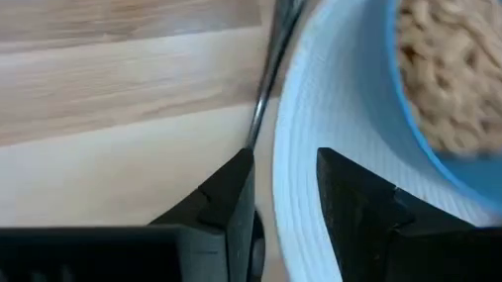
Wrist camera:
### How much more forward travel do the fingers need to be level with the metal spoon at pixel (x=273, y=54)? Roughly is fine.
9 centimetres

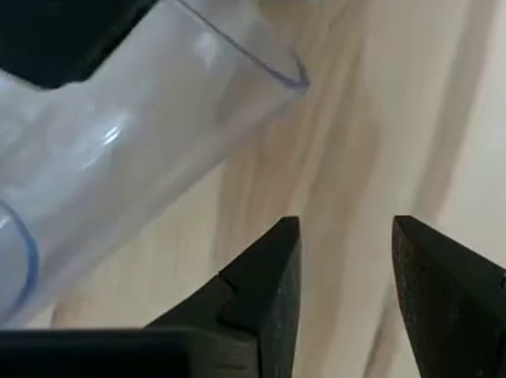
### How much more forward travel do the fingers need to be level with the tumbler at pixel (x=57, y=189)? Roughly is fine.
6 centimetres

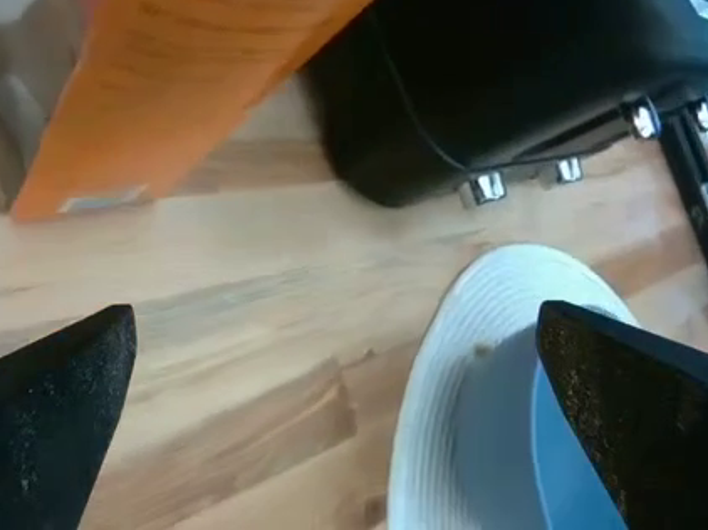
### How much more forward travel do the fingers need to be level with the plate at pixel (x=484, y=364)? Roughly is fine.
15 centimetres

